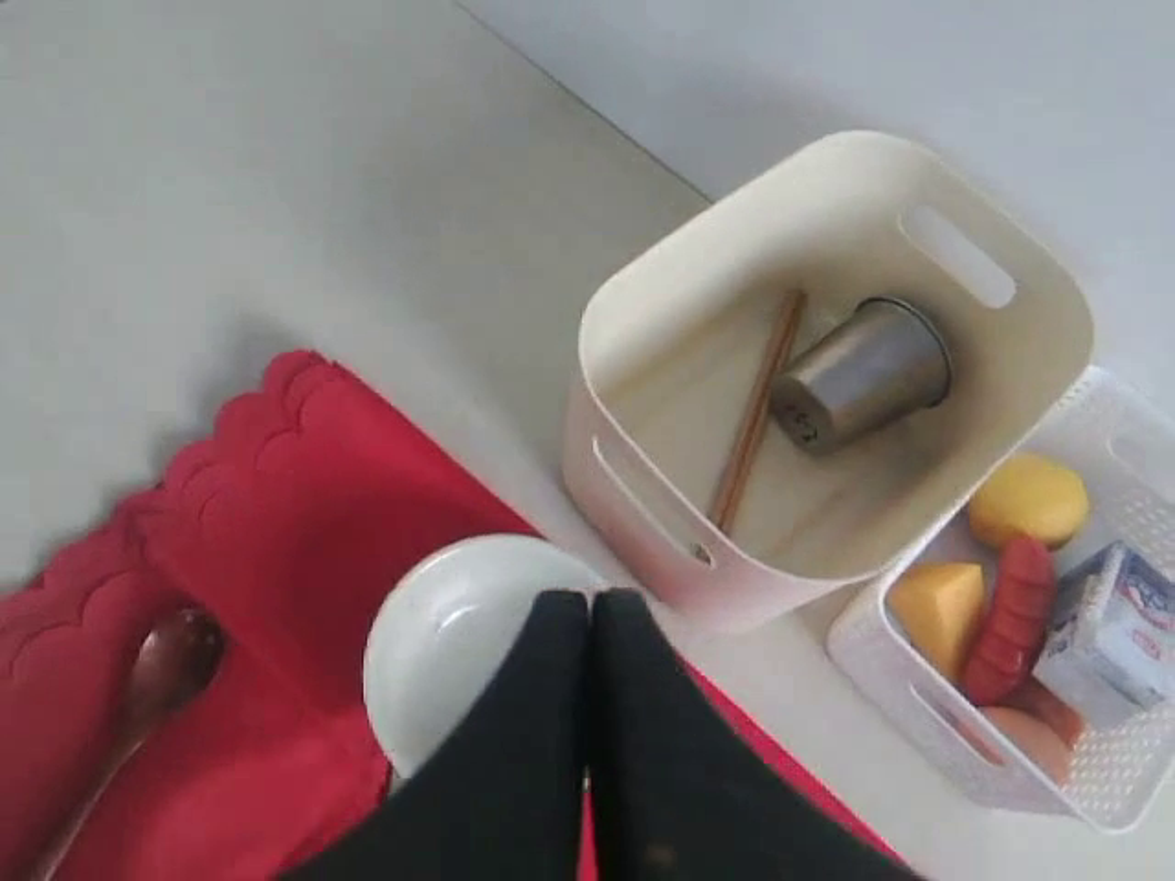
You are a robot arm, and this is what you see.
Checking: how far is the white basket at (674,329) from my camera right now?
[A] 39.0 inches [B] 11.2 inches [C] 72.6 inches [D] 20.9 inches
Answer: [D]
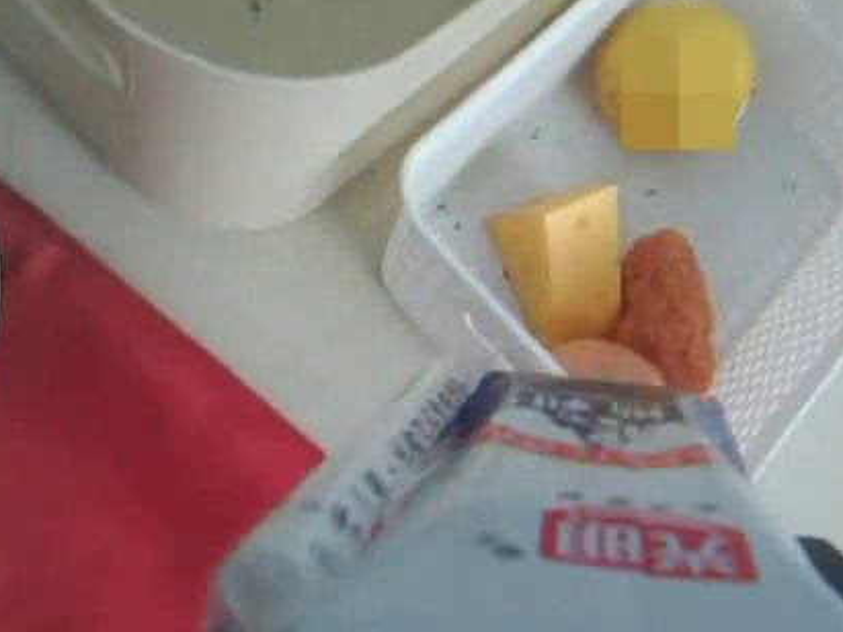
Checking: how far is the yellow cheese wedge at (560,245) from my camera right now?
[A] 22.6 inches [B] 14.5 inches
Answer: [B]
